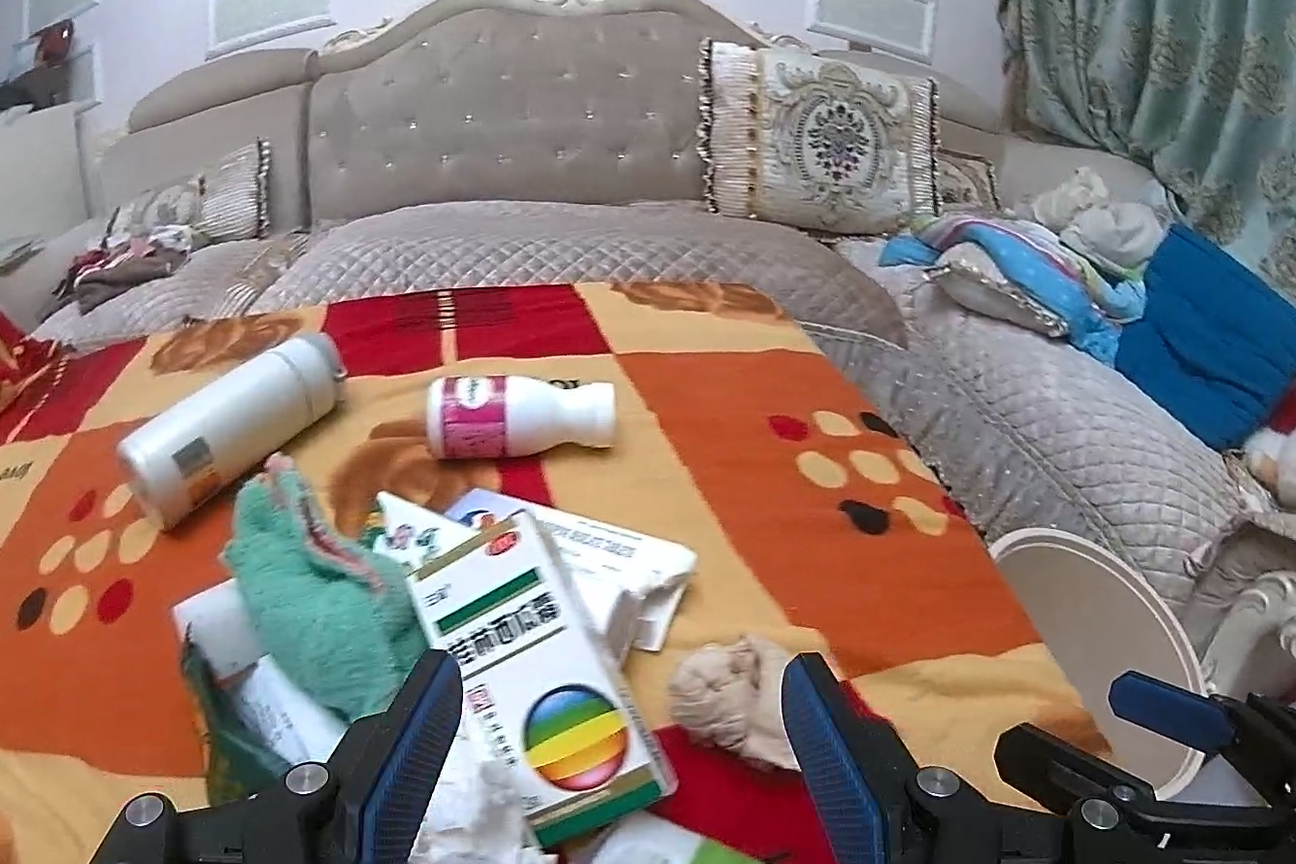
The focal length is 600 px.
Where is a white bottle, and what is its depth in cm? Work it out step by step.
Pixel: (475, 416)
Edge pixels: (426, 416), (614, 416)
Apparent size = 614 - 426 = 188 px
Actual size: about 11.0 cm
Depth = focal length * actual size / apparent size = 600 * 11.0 / 188 = 35.1 cm
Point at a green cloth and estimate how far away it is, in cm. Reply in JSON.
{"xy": [329, 610], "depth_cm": 18.2}
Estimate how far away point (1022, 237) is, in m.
0.912
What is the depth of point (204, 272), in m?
1.065
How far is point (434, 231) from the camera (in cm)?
114.4
